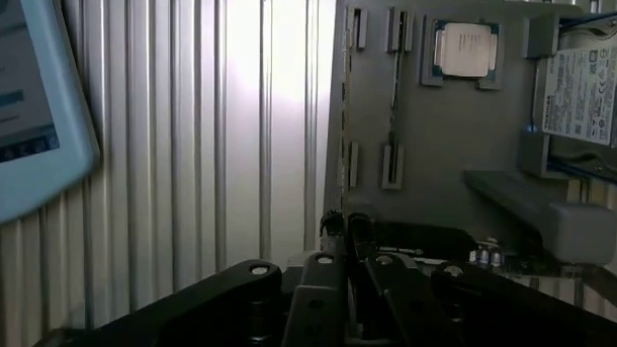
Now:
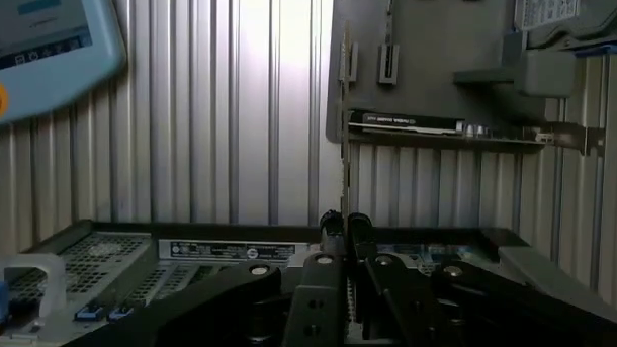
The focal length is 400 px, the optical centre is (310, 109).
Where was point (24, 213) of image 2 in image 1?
out of view
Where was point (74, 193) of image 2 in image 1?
[44, 296]
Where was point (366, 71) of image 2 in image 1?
[367, 169]
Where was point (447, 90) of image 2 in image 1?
[456, 190]
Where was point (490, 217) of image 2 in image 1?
hidden
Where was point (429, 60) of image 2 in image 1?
[437, 156]
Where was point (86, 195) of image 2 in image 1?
[58, 298]
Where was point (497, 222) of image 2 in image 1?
hidden
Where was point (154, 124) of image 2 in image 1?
[132, 222]
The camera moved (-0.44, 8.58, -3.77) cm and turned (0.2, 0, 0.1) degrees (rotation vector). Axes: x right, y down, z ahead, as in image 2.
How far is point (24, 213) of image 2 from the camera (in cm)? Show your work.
Same point in image 1: out of view, so can't triangulate
Estimated depth ≈ 39.3 cm
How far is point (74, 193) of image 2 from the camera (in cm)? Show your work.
Same point in image 1: (44, 296)
Lens distortion: small
Without the rotation = (44, 296) rotated by (-0.2, 0, -0.1) degrees = (44, 298)
Shift in y = 298 - 193 = 105 px
Pixels from centre = 298 - 109 = 189 px
Depth = (focal length × move down - pixels from centre × move ahead) / shift = (400 × 8.58 - 189 × (-3.77)) / 105 = (3432 - (-712.53)) / 105 = 4144.53 / 105 = 39.5 cm
